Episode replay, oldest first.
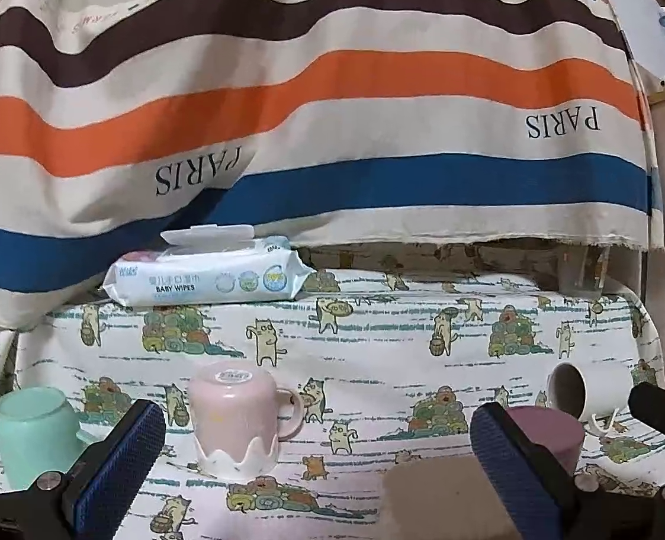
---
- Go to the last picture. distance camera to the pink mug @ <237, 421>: 11 inches.
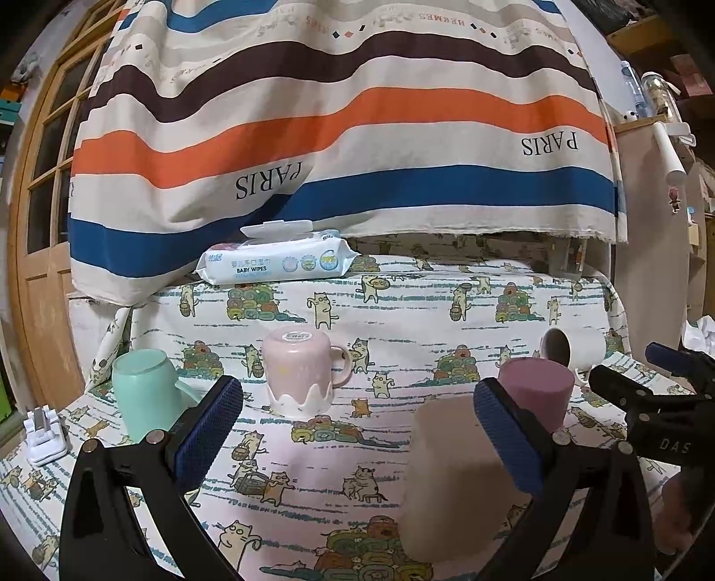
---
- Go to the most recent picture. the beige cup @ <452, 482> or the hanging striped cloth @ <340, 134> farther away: The hanging striped cloth.
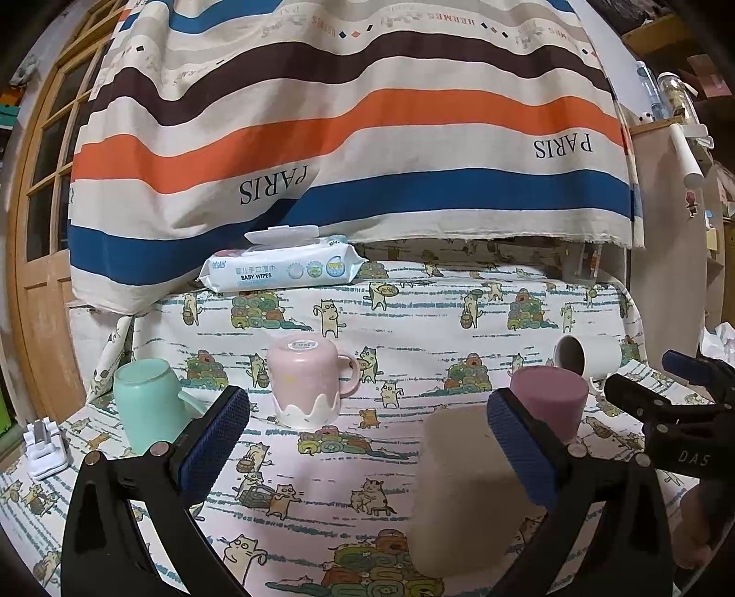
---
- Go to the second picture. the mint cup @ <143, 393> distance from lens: 8 inches.
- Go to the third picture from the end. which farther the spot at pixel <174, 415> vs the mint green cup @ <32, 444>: The spot at pixel <174, 415>.
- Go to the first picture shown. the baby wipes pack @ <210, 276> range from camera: 13 inches.
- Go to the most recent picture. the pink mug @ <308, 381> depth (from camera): 11 inches.
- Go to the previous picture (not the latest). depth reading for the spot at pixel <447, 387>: 14 inches.
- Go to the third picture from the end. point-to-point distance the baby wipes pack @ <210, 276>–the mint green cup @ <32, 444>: 9 inches.
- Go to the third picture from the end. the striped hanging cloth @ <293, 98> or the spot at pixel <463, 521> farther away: The striped hanging cloth @ <293, 98>.
